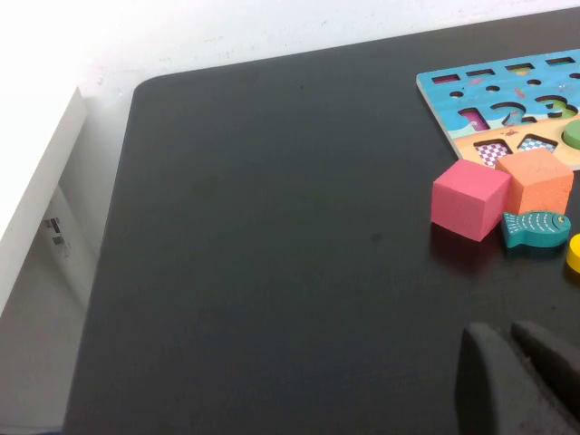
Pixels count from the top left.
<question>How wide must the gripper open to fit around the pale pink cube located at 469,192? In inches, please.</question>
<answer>I'd say 1.9 in.</answer>
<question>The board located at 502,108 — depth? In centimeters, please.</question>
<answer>About 47.8 cm from the camera.</answer>
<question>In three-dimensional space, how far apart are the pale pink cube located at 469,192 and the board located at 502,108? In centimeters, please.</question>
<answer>Approximately 16.9 cm.</answer>
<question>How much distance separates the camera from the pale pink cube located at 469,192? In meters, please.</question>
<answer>0.347 m.</answer>
